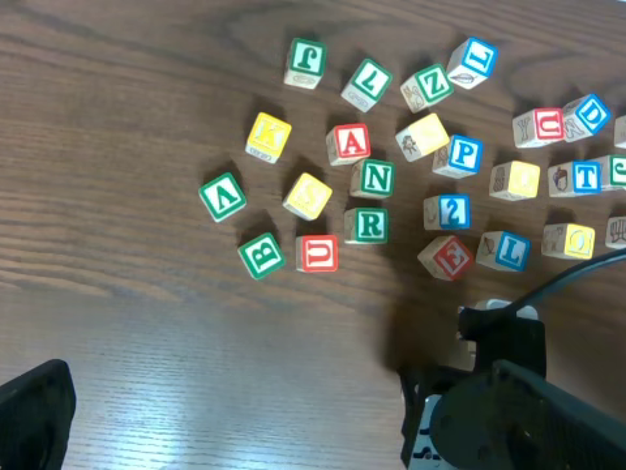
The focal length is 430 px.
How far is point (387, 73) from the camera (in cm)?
37.5
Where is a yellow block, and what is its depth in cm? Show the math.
Position in the image: (570, 240)
Edge pixels: (568, 223), (568, 259)
Size in pixels = 259 - 223 = 36 px
Actual size ~ 3.3 cm
Distance = focal length * actual size / size in pixels = 430 * 3.3 / 36 = 39.4 cm
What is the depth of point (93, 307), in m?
0.362
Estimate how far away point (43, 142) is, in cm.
36.2
